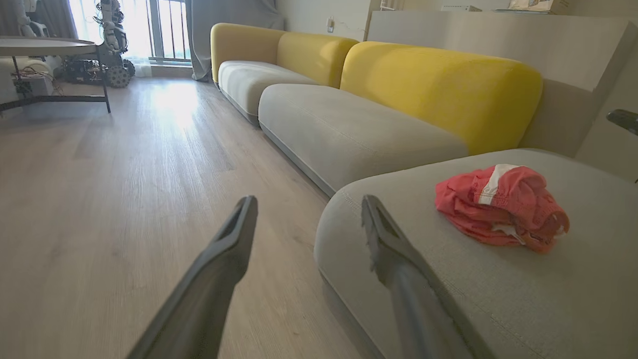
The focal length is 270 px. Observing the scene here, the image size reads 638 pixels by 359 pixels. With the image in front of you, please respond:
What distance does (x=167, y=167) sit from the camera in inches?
50.43

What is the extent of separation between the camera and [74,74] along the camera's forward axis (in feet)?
8.117

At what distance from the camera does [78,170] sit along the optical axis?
45.85 inches

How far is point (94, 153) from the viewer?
1.326 metres

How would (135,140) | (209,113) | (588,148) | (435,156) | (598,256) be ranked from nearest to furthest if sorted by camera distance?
1. (598,256)
2. (435,156)
3. (588,148)
4. (135,140)
5. (209,113)

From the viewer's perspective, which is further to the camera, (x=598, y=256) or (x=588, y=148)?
(x=588, y=148)

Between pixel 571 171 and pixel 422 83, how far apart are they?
72.4cm

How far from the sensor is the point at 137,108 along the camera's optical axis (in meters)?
2.042

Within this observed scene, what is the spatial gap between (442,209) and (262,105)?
1.409 m

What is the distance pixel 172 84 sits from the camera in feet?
9.597

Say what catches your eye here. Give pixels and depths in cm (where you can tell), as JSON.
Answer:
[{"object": "clothing", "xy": [499, 208]}, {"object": "seat", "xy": [512, 293], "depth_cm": 38.2}]

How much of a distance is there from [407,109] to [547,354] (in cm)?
125.2

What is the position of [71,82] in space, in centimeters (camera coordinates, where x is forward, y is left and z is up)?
(249.6, 247.3, 97.3)

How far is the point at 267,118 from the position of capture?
5.252ft

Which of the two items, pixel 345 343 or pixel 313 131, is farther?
pixel 313 131

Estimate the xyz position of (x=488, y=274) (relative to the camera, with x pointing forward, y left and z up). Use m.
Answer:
(0.409, -0.261, -0.146)

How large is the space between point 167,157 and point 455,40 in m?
1.718

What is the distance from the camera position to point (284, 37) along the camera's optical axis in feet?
8.926
